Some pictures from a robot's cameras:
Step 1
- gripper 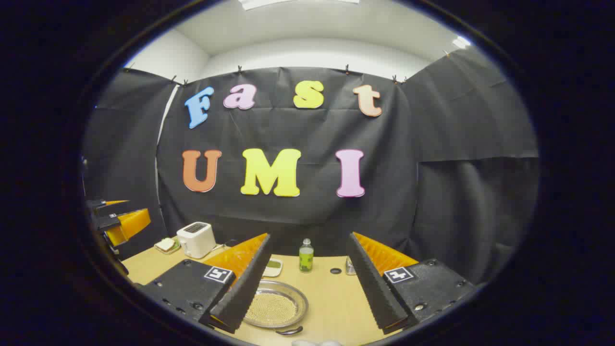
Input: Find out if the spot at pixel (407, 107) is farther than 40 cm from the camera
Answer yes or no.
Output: Yes.
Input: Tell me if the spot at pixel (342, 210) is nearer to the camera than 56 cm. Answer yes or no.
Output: No.
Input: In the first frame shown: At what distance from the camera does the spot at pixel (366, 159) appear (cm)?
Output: 87.1
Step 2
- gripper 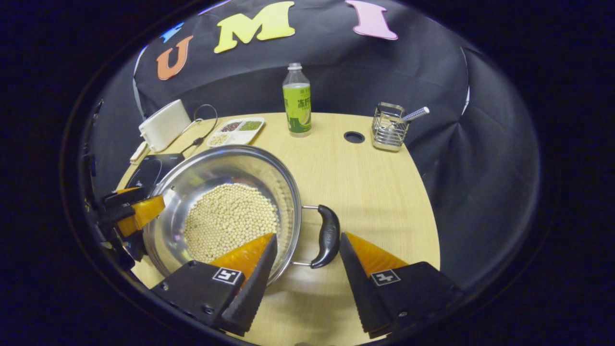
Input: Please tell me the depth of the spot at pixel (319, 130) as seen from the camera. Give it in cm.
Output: 41.6
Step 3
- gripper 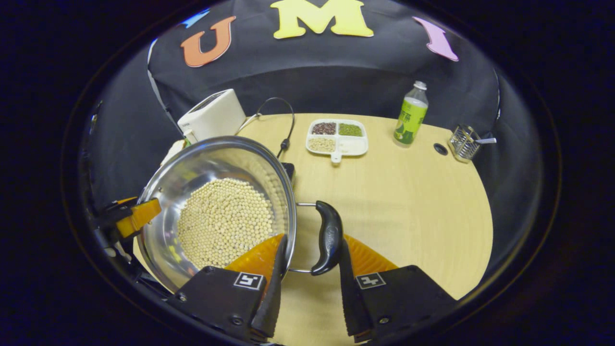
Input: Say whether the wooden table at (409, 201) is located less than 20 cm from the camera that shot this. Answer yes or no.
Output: No.
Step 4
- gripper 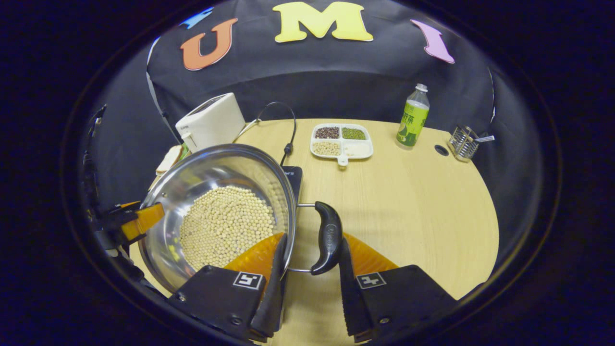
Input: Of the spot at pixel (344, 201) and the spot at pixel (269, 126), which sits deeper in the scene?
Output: spot at pixel (269, 126)
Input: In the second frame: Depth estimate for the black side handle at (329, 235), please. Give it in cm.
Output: 14.8
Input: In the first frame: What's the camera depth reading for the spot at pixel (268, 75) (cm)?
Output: 89.4
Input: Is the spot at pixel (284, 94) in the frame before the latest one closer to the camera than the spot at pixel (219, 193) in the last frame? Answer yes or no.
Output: No.
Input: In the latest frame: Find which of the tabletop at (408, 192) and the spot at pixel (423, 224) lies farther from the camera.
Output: tabletop at (408, 192)
